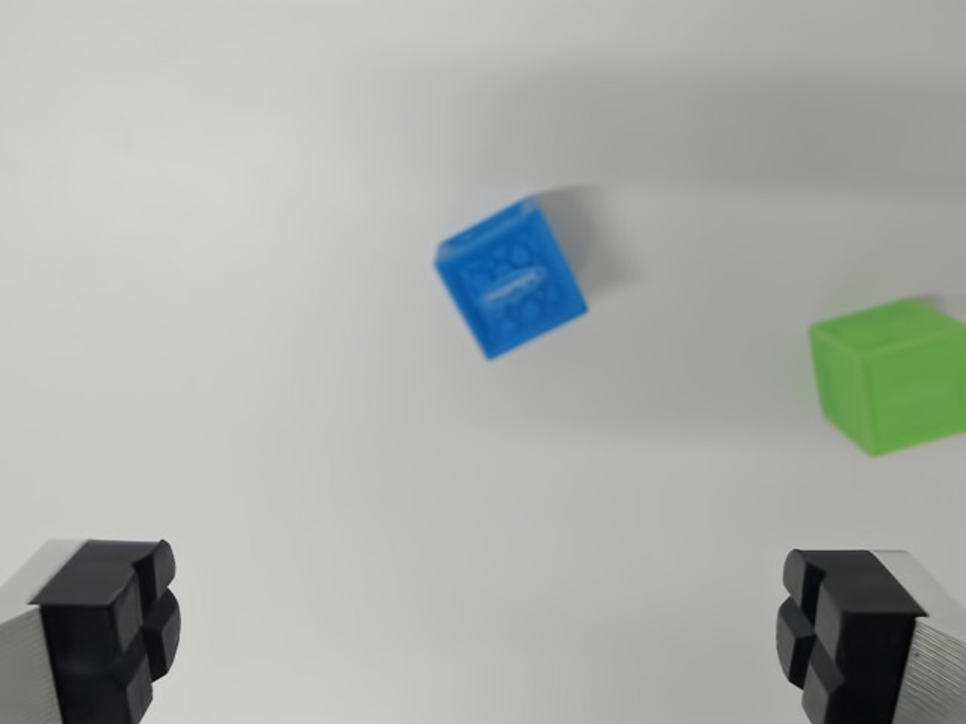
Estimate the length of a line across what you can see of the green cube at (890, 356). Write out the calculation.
Actual size: about 7.5 cm
Edge pixels: (880, 305), (909, 447)
Apparent size = sqrt((909 - 880)^2 + (447 - 305)^2) = 145 px
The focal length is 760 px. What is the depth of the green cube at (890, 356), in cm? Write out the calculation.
Depth = focal length * actual size / apparent size = 760 * 7.5 / 145 = 39.3 cm
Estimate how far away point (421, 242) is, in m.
0.393
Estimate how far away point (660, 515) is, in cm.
44.5
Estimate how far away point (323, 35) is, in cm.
36.2
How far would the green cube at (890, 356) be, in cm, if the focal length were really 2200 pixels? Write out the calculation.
Depth = focal length * actual size / apparent size = 2200 * 7.5 / 145 = 113.8 cm
